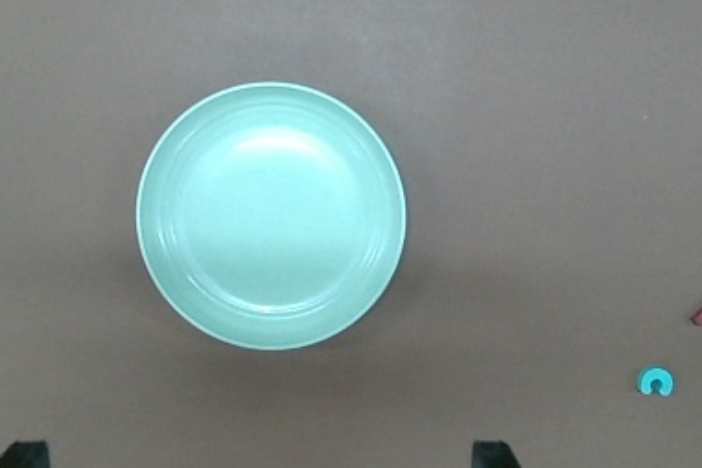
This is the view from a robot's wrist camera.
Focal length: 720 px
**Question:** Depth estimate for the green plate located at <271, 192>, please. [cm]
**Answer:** 54 centimetres.

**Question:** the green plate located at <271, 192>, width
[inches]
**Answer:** 8 inches.

